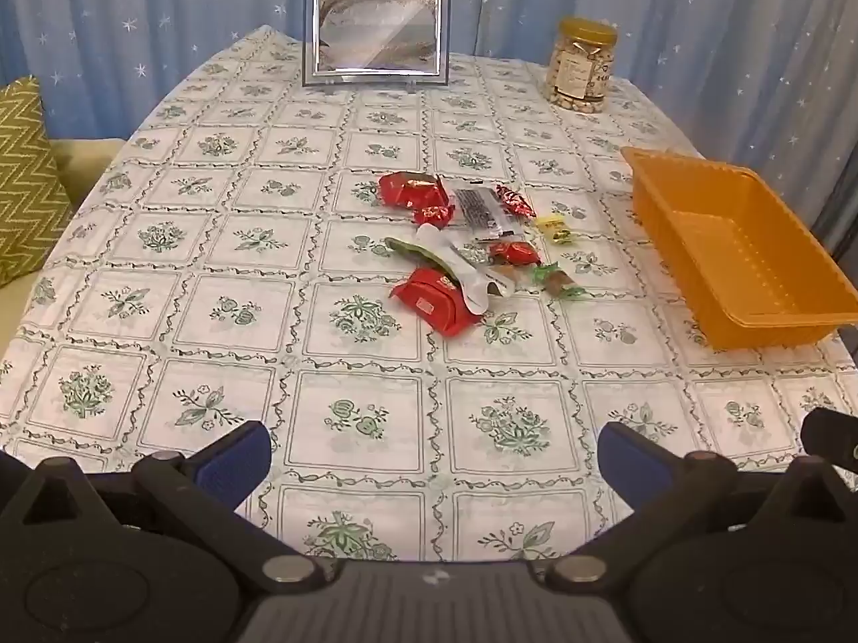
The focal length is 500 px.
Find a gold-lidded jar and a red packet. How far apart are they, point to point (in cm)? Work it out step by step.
Gold-lidded jar: at (583, 52), depth ≈ 67.3 cm
Red packet: at (427, 290), depth ≈ 37.7 cm
Offset across the image ≈ 44.2 cm
Depth offset = 67.3 - 37.7 = 29.6 cm
Straight-line distance = √(offset across the image² + depth offset²) = √(44.2² + 29.6²) = 53.2 cm
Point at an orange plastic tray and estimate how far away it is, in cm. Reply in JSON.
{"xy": [754, 278], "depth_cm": 48.3}
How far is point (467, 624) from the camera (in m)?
0.050
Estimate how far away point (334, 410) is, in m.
0.320
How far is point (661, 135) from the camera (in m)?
0.717
